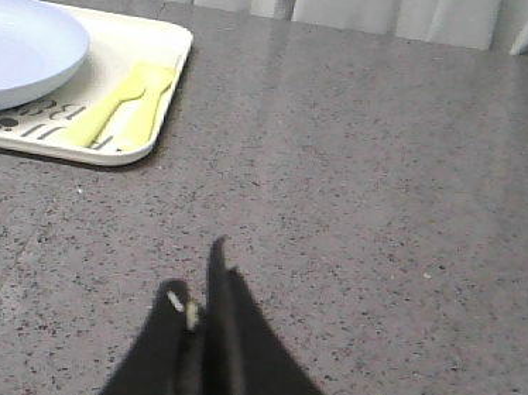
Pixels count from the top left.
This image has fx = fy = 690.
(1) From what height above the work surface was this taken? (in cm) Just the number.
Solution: 24.6
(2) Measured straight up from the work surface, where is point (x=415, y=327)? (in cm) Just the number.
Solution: 0.0
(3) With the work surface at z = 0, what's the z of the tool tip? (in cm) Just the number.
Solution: 16.2
